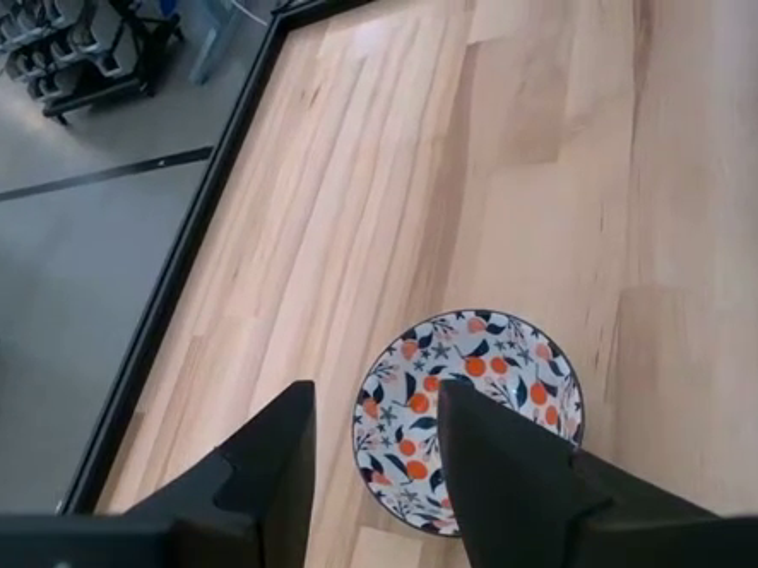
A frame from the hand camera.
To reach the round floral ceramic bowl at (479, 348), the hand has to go right.
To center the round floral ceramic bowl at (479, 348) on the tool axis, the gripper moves 76 millimeters right and 72 millimeters down.
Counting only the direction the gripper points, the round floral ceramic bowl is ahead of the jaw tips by 197 millimeters.
